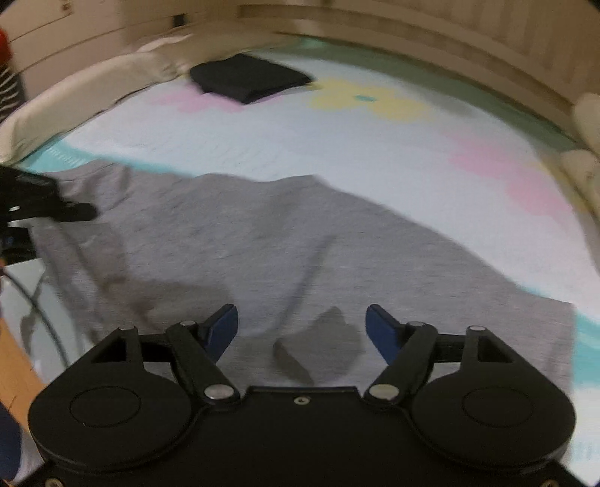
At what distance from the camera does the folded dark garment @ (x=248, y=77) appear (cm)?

roughly 49.7 cm

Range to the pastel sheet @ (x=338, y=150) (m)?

roughly 0.356 m

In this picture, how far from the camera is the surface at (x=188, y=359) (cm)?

roughly 7.1 cm

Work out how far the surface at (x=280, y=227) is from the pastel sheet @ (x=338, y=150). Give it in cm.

roughly 17.7 cm

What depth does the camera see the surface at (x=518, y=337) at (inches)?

roughly 7.3 in

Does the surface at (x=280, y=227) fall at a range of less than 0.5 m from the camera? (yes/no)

yes

